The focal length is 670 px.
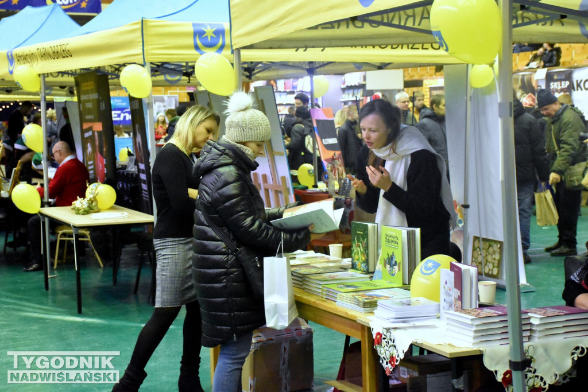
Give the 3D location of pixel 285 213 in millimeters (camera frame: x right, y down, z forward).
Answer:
(-37, 79, 2977)

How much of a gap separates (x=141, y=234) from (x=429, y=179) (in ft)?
11.7

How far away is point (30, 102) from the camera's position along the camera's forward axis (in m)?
12.3

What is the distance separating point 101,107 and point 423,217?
469cm

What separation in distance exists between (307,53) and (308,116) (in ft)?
7.34

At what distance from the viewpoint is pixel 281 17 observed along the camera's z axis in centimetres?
321

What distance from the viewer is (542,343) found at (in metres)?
2.31

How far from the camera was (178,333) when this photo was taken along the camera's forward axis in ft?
16.6

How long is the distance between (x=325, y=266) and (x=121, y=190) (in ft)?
23.0

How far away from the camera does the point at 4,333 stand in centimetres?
520

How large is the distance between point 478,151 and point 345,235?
1459 millimetres

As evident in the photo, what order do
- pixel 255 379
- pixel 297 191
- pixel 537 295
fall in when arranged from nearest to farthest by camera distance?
pixel 255 379 < pixel 537 295 < pixel 297 191

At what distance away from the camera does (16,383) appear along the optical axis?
13.3 ft

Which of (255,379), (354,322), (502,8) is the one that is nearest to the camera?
(502,8)

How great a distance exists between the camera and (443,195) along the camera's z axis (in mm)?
3799

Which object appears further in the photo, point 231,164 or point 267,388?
point 267,388

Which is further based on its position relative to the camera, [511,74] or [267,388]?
[267,388]

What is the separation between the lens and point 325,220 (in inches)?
110

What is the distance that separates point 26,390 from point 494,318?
9.40 feet

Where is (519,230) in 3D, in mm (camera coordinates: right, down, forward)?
(2212, 337, 6594)

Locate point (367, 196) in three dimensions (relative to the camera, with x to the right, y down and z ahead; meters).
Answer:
(0.48, 0.00, 4.37)

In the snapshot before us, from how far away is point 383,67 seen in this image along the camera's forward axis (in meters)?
8.53

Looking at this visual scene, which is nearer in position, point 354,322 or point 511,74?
point 511,74
